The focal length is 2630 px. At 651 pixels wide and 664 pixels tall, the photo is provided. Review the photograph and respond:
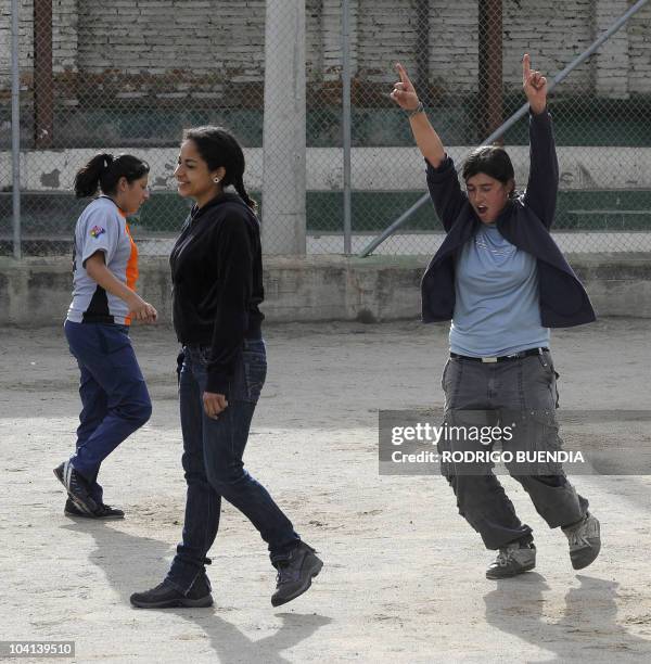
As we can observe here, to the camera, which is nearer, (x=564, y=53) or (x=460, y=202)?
(x=460, y=202)

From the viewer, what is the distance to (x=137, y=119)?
3655 cm

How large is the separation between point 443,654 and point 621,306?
16.3 metres

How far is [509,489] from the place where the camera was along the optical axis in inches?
471

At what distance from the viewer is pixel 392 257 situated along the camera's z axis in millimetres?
23873

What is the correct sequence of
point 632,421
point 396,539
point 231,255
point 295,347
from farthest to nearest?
point 295,347, point 632,421, point 396,539, point 231,255

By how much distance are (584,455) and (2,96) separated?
2394 cm

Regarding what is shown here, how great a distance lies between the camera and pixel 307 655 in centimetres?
767

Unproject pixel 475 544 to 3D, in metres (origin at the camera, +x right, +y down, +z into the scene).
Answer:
(0.58, 0.82, 10.23)

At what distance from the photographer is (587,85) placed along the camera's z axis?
40846 millimetres

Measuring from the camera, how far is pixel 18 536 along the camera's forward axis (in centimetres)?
1058

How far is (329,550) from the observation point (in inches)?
398

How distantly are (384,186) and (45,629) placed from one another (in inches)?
995

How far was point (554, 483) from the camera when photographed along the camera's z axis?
9.26 m

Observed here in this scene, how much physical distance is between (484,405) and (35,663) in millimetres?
2288

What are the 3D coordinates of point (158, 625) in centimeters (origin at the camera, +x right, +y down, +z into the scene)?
(-53, 93, 830)

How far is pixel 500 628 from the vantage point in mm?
8201

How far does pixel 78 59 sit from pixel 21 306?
16789 mm

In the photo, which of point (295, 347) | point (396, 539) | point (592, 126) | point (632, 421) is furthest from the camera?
point (592, 126)

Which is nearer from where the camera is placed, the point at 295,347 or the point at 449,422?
the point at 449,422

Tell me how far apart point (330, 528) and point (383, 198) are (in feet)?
67.4

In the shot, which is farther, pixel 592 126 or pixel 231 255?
pixel 592 126

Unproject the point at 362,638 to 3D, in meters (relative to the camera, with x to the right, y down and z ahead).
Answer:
(0.11, 0.93, 7.98)
